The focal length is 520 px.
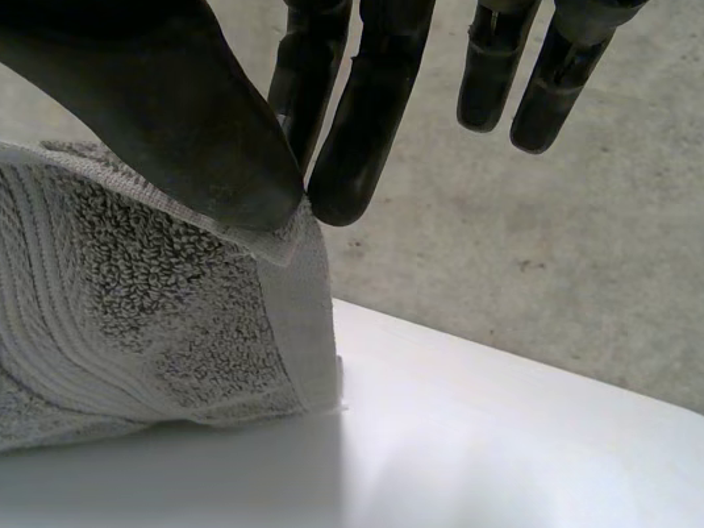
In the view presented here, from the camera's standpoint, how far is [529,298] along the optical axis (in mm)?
608

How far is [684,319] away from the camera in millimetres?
561

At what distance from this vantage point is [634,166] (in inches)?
21.67

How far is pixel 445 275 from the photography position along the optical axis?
0.64 m

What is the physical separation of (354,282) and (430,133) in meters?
0.21

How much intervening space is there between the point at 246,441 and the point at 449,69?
1.498 feet

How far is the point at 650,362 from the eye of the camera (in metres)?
0.58

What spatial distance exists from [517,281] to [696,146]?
0.22m

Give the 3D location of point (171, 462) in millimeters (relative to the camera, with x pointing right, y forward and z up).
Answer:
(-111, 313, -122)

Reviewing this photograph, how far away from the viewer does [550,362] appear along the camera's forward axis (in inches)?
24.09

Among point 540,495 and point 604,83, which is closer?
point 540,495

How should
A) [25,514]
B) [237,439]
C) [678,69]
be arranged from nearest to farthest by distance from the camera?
[25,514], [237,439], [678,69]

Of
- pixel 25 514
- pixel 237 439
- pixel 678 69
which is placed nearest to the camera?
pixel 25 514

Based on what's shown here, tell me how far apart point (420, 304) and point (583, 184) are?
22.9cm

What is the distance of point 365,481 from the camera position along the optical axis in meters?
0.34

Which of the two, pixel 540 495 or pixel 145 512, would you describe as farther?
pixel 540 495

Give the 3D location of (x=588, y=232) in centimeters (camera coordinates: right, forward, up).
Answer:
(25.8, 57.6, 3.5)

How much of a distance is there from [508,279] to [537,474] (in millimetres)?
264

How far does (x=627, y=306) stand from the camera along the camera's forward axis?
577mm

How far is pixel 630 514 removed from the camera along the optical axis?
14.46 inches

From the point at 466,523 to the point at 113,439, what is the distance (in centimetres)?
22.7

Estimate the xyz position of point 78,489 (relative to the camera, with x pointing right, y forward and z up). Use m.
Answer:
(-0.152, 0.279, -0.125)

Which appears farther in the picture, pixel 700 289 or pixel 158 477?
pixel 700 289
